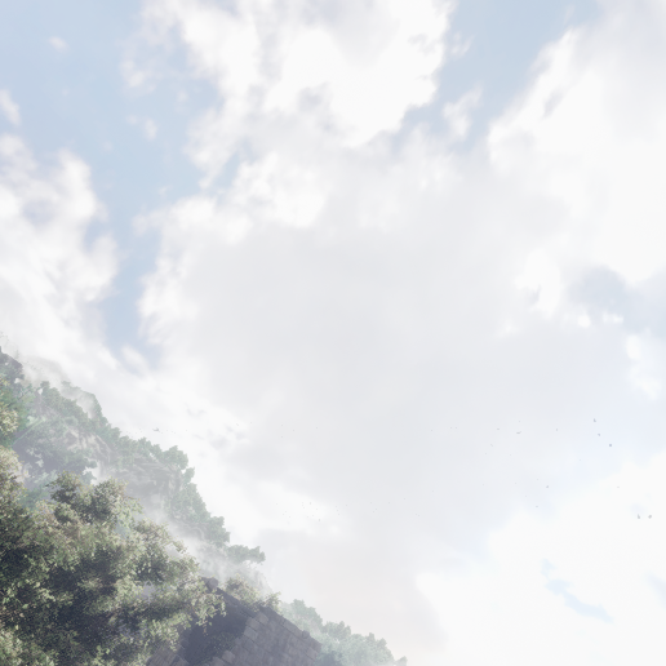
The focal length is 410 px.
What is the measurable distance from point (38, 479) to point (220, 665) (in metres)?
63.2

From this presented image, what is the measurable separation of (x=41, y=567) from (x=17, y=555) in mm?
720

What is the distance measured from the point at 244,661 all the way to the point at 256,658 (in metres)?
0.60

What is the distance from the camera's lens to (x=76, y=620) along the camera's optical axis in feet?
38.7

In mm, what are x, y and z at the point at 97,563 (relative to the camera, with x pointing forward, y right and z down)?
(11695, -6579, 6568)

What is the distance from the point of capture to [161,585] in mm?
14134

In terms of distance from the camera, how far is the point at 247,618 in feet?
70.8

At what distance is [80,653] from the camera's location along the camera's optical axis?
37.5 ft

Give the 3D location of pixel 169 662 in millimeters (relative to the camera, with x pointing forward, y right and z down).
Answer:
(20221, -8024, 16507)

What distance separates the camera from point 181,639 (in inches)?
845

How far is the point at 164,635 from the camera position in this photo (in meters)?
14.6

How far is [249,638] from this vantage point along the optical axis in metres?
20.2

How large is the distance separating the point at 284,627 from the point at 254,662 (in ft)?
6.59

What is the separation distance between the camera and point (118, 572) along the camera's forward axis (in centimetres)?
1190

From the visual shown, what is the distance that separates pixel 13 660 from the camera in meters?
7.44

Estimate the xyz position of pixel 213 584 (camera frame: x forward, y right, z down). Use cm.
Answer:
(2401, -692, 1491)
